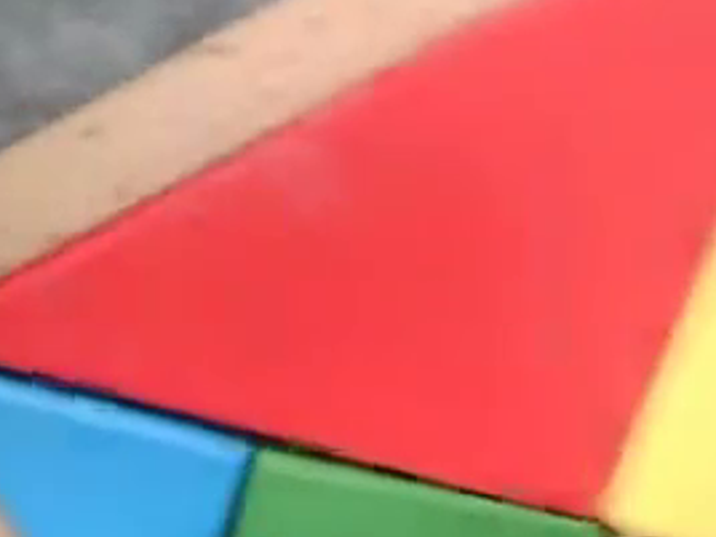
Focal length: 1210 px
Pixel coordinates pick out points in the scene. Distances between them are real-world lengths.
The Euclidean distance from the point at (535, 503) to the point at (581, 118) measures 42 mm.
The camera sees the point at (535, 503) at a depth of 133 mm.
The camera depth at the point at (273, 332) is 128 mm.
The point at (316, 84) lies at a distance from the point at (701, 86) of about 38 mm.
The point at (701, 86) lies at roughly 125 mm from the camera.
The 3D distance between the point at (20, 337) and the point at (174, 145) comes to 26 mm.
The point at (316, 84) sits 123 mm from the camera.
